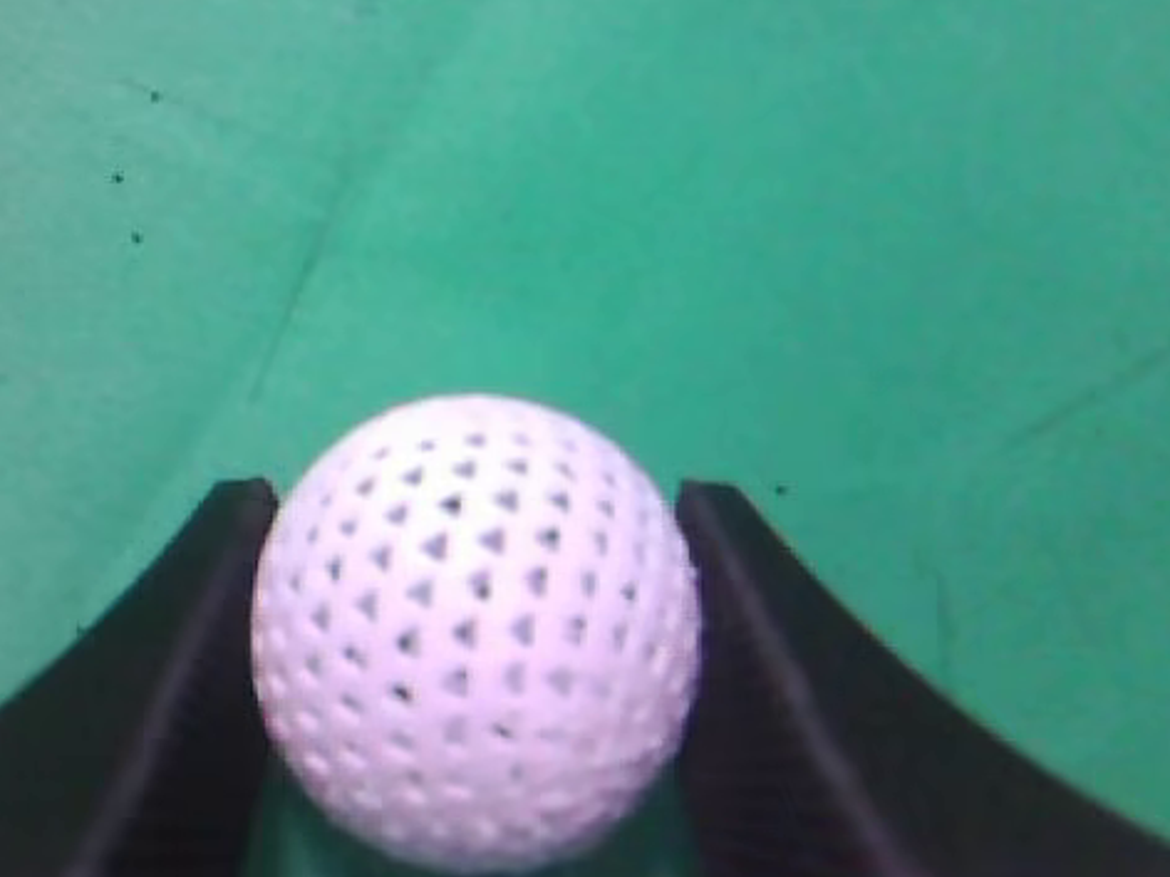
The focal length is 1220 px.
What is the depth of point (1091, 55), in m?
0.14
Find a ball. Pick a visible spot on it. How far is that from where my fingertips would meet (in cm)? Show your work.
Where the fingertips would meet: pixel (484, 580), depth ≈ 12.0 cm
Ball: pixel (474, 605), depth ≈ 9.2 cm
Forward = object depth - fingertip depth = 9.2 - 12.0 = -2.8 cm
Right of the fingertips ≈ -0.1 cm
Down from the fingertips ≈ -0.6 cm
Total distance = √(forward² + right² + down²) = √((-2.8)² + (-0.1)² + (-0.6)²) = 2.9 cm
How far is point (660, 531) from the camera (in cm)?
10.2
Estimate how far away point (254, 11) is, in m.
0.14
